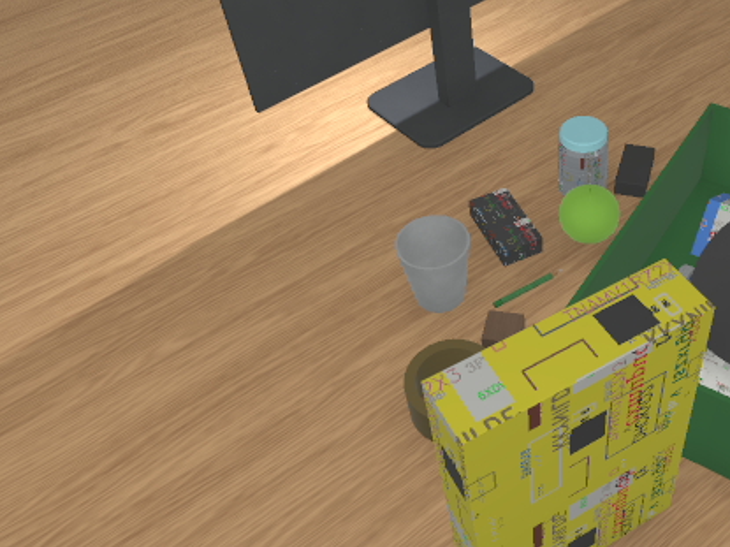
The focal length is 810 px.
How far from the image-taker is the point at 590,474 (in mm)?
607

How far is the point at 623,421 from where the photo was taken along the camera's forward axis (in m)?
0.574

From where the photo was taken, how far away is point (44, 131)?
4.343 ft

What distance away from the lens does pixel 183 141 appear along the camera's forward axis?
1.252m

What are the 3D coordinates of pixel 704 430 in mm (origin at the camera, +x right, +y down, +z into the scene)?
(315, 147, 720)

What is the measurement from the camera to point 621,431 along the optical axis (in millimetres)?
584

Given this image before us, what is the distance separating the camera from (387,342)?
36.79 inches

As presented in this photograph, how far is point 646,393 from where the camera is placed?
561 millimetres

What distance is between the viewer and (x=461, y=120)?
3.835 ft

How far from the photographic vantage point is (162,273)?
107.1cm
